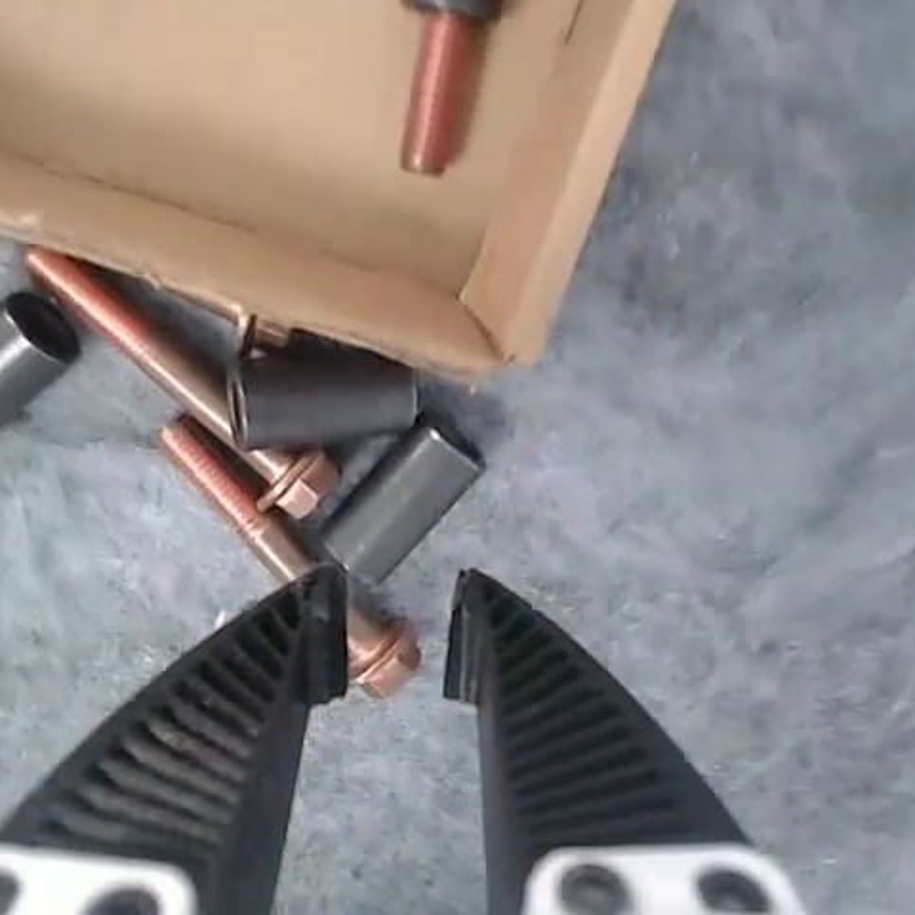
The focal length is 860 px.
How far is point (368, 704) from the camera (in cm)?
20.4
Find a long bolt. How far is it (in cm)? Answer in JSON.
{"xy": [145, 344], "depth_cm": 17.2}
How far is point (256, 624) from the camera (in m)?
0.115
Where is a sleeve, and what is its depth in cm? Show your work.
Location: (401, 500)
Endpoints: (370, 473), (431, 528)
Span in pixels = sqrt((431 - 370)**2 + (528 - 473)**2) = 82 px
True span ~ 1.7 cm
Distance from the camera = focal length * true span / span in pixels = 860 * 1.7 / 82 = 17.8 cm
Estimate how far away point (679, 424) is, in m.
0.183
